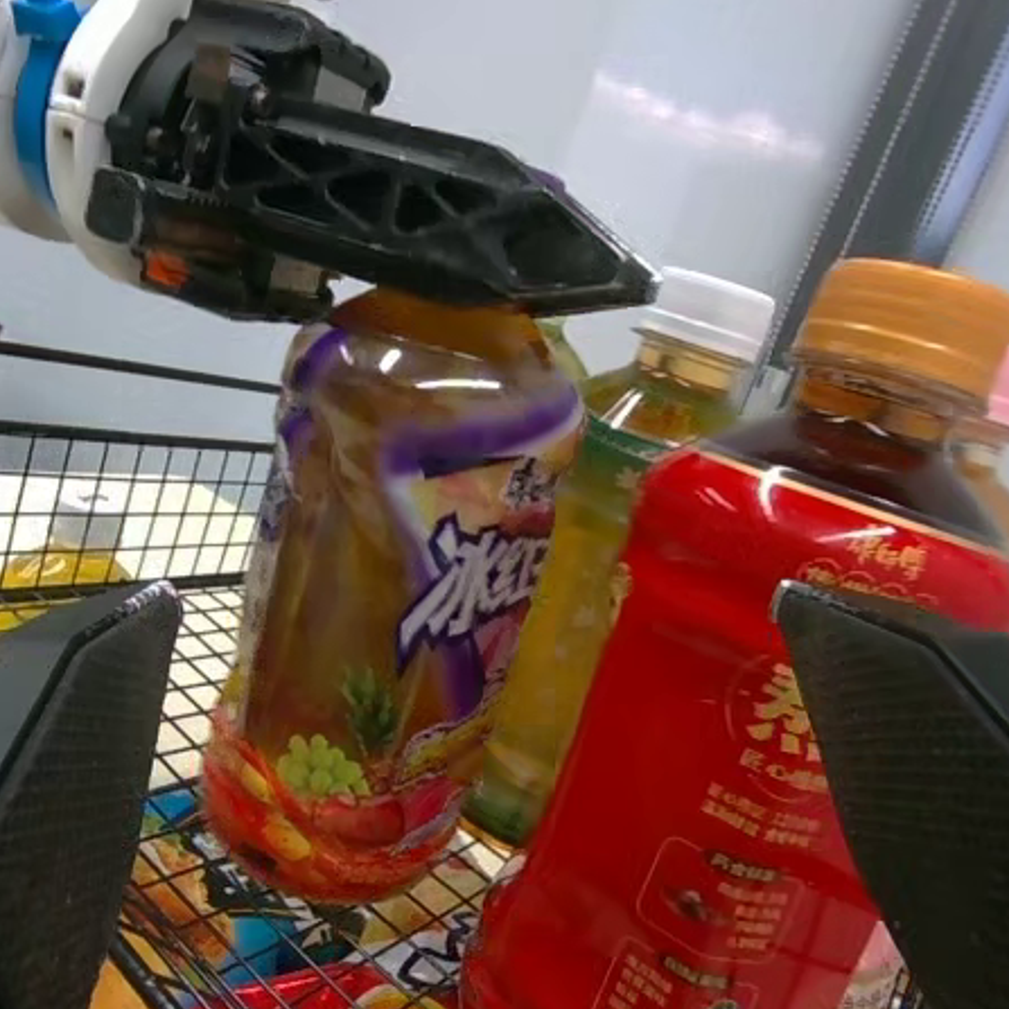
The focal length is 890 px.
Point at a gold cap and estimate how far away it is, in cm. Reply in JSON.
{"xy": [910, 319], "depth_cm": 14.0}
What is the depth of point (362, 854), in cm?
18.4
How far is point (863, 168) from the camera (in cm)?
69.2
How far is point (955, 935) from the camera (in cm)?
7.2
